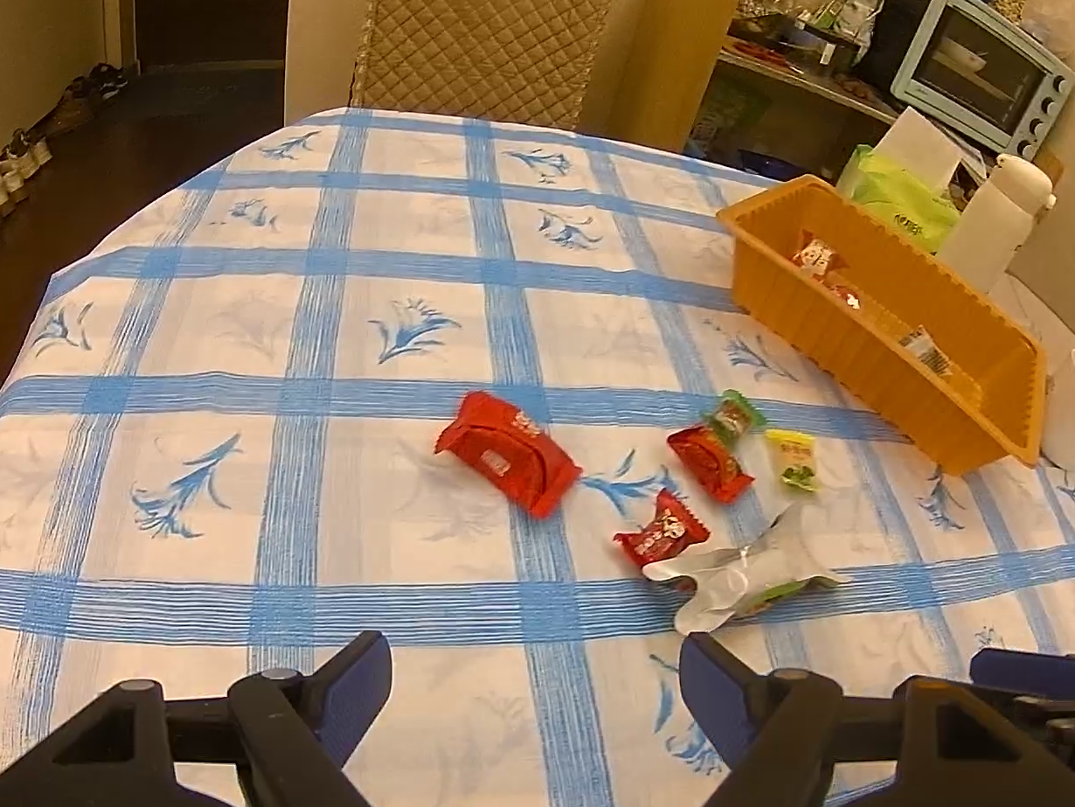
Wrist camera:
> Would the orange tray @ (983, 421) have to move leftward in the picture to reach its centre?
yes
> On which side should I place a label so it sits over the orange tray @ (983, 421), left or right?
right
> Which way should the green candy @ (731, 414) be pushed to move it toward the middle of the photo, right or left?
left
